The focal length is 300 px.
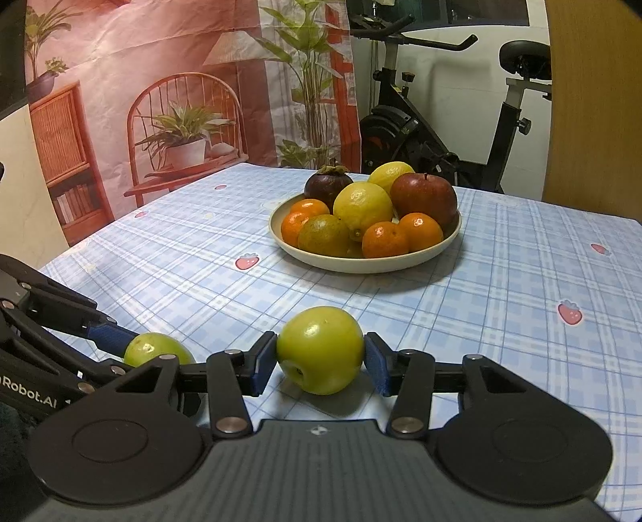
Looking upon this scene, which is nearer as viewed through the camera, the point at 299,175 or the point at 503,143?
the point at 299,175

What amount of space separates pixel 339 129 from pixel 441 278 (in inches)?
42.45

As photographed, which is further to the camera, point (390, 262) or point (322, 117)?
point (322, 117)

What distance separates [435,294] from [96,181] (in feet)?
3.337

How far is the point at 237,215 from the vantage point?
40.3 centimetres

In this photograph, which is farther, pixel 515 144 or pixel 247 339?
pixel 515 144

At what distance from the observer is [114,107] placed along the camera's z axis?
2.257 ft

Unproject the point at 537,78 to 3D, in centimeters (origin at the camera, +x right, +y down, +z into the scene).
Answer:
(64.2, -54.5, 56.6)

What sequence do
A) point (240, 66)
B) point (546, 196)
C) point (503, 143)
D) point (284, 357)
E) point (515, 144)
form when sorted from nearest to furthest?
point (284, 357), point (546, 196), point (503, 143), point (240, 66), point (515, 144)

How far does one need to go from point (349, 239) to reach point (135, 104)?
36.02 inches

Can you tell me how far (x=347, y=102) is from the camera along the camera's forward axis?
1.110 metres

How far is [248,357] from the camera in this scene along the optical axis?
0.358 feet

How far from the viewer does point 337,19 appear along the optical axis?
90.6 centimetres

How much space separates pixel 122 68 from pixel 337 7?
0.848 metres

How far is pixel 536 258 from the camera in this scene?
0.238m

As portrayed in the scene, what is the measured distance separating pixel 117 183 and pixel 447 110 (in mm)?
1389

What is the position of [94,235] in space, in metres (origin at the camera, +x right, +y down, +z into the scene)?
(-0.401, -0.051, 0.426)

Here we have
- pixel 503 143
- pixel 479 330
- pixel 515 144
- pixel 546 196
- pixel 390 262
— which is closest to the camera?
pixel 479 330

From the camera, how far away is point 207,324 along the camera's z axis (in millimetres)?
217

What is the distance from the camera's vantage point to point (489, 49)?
827 millimetres

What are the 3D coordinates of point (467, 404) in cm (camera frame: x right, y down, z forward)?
(3.9, 3.6, 6.5)

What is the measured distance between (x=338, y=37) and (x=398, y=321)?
1.212 meters

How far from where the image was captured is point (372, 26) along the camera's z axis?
955 mm
